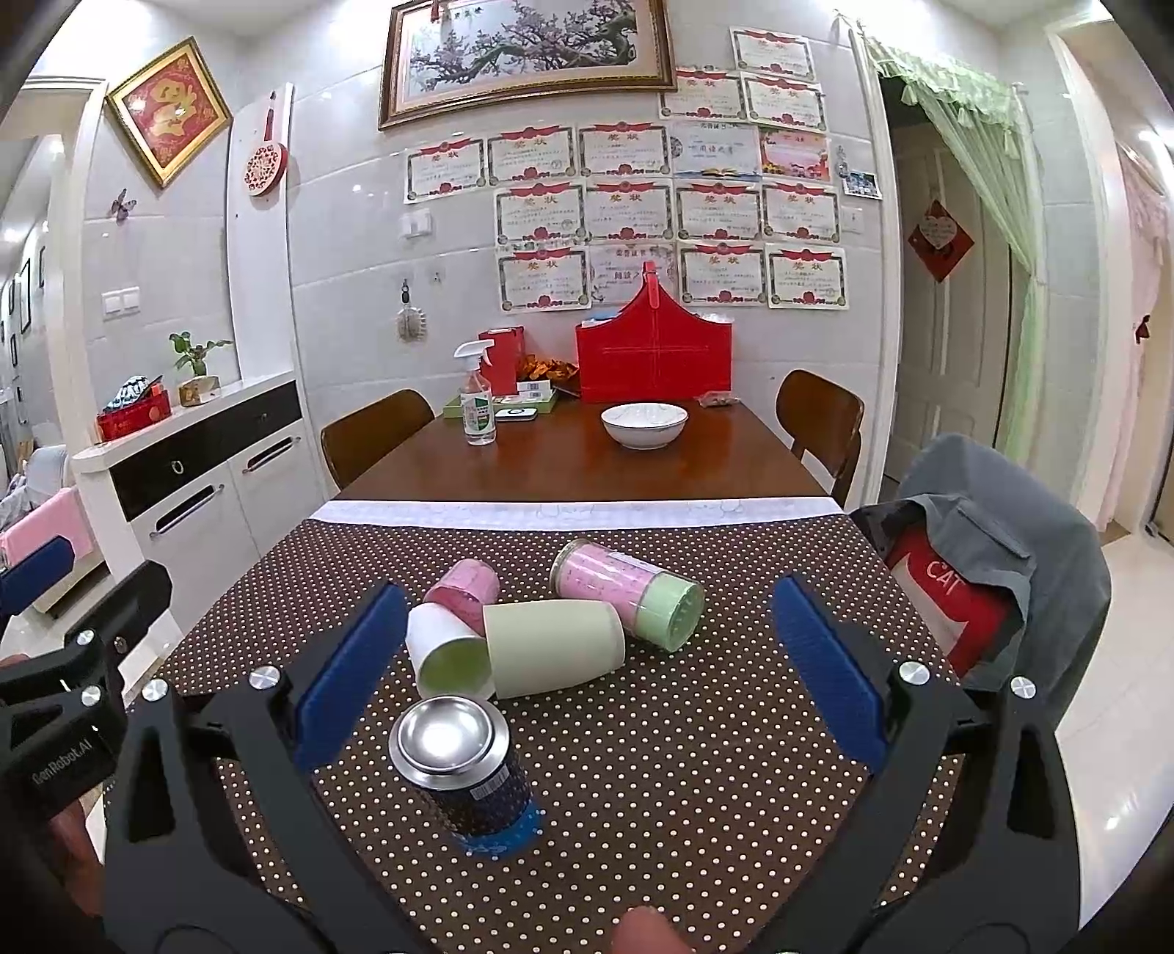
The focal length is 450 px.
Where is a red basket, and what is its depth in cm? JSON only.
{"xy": [654, 351], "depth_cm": 117.7}
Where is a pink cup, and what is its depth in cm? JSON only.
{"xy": [463, 584], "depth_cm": 39.5}
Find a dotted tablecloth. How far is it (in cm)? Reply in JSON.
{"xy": [719, 742], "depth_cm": 28.3}
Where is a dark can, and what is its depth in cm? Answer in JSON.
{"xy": [463, 764], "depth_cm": 17.3}
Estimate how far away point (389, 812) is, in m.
0.223
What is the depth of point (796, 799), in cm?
22.0
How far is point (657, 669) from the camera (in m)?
0.364
